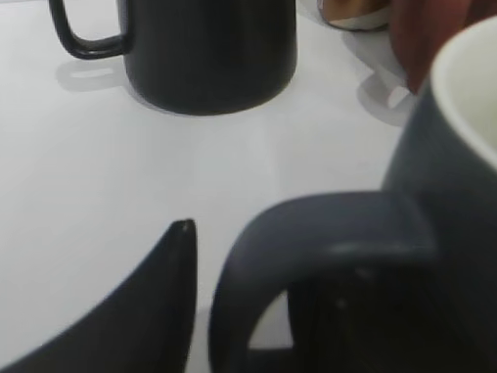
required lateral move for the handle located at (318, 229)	right
